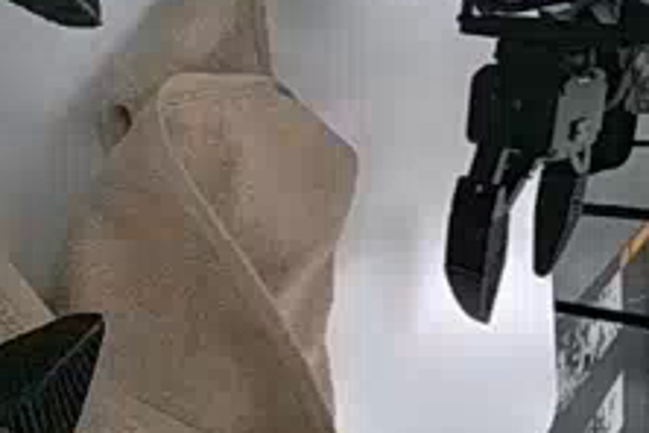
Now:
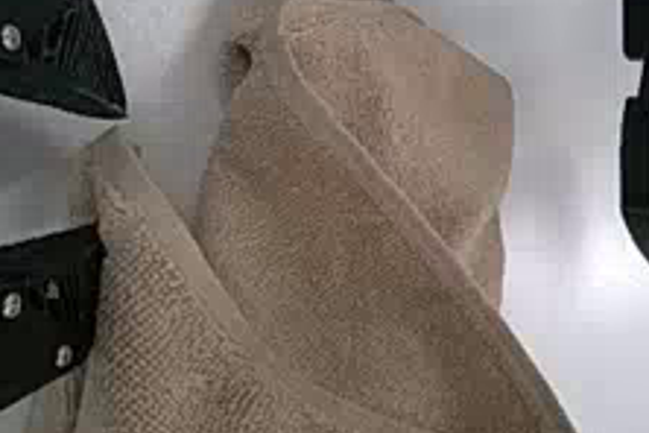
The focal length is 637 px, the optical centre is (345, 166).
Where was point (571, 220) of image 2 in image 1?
[409, 269]
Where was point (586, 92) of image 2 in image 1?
[439, 156]
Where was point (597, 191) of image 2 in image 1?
[437, 242]
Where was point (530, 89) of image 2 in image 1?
[387, 150]
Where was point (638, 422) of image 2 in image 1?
out of view
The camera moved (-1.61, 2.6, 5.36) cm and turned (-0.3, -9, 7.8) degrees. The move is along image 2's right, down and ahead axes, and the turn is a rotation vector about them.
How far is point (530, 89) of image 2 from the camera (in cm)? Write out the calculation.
Same point in image 1: (387, 150)
Lens distortion: small
With the camera's turn undone = (387, 150) rotated by (0.3, 9, -7.8) degrees = (486, 134)
Disparity in y = 134 - 89 = 45 px
Pixels from centre = 134 - 166 = -32 px
Depth = (focal length * move down - pixels from centre * move ahead) / disparity = (637 * 2.6 - (-32) * 5.36) / 45 = (1656.2 - (-171.52)) / 45 = 1827.72 / 45 = 40.6 cm
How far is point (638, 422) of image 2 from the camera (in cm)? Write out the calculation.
Same point in image 1: out of view, so can't triangulate
Depth ≈ 48.2 cm
